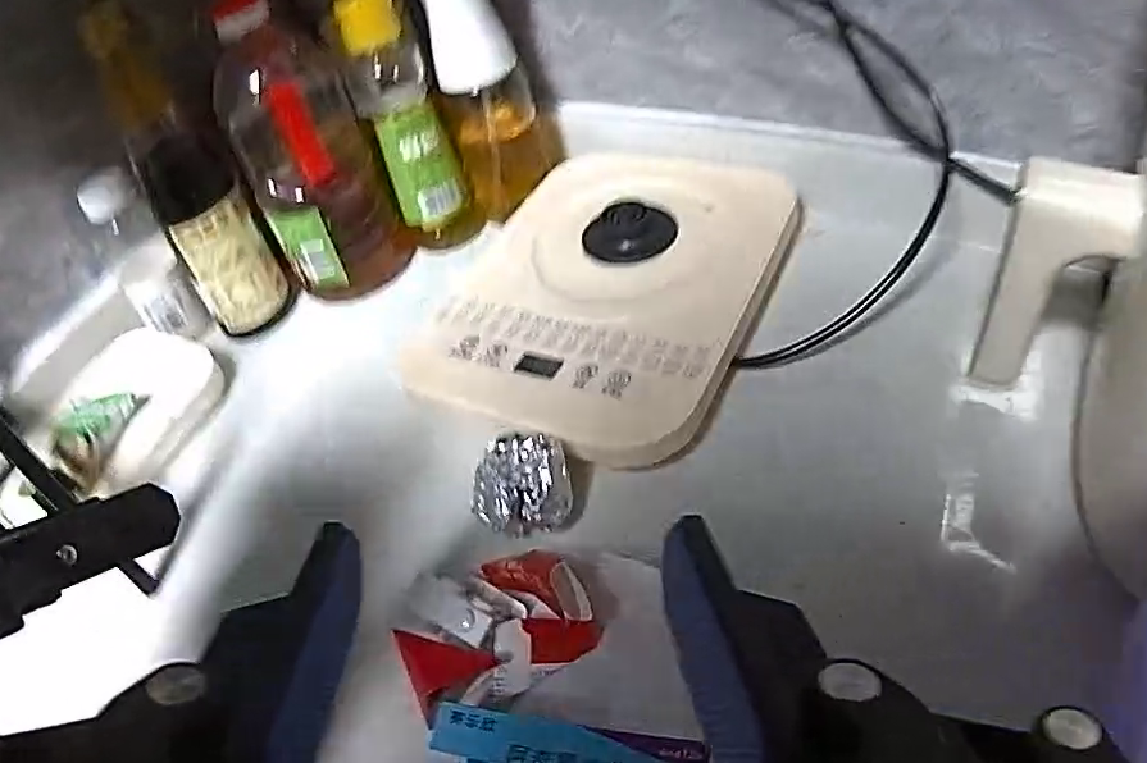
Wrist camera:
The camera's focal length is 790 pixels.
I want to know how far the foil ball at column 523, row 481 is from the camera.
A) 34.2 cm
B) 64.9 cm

A) 34.2 cm

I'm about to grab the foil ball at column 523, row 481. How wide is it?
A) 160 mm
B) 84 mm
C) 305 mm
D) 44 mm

D) 44 mm

